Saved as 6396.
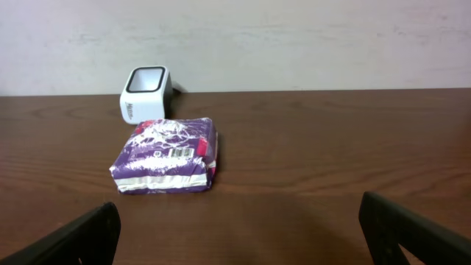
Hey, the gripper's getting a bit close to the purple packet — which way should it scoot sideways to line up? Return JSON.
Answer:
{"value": "left"}
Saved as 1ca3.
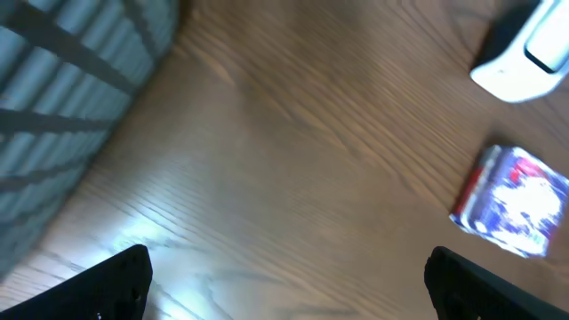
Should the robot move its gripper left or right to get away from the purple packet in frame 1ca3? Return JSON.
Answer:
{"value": "left"}
